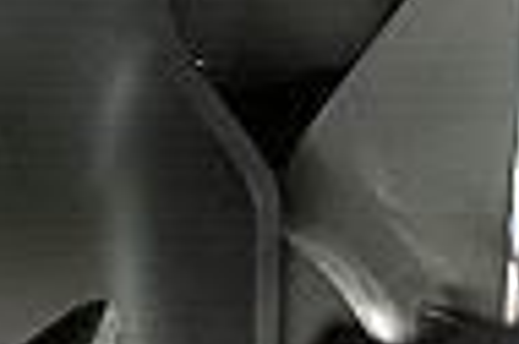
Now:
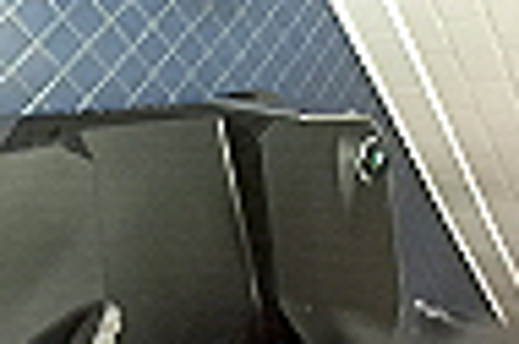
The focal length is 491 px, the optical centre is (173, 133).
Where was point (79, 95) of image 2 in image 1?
out of view
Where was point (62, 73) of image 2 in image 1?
out of view
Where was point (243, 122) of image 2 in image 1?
out of view
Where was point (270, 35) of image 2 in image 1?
out of view
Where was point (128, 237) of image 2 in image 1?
out of view
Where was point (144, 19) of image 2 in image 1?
out of view
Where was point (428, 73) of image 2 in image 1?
out of view
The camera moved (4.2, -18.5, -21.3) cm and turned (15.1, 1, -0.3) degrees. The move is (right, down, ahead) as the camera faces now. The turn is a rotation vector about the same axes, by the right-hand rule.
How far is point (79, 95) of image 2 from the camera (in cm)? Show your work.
Match in image 1: out of view, so can't triangulate
Depth by eye ≈ 67.2 cm
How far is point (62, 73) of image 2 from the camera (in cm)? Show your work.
Match in image 1: out of view, so can't triangulate
Depth by eye ≈ 65.8 cm
